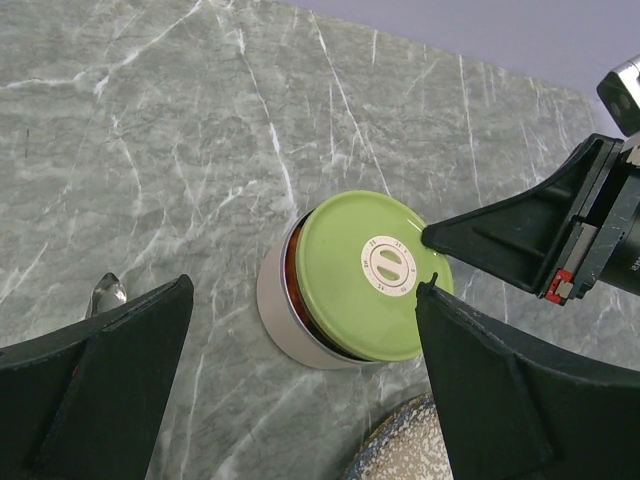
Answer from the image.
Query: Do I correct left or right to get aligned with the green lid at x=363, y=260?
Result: Right, no doubt.
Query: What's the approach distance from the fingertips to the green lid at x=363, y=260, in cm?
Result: 7.3 centimetres ahead.
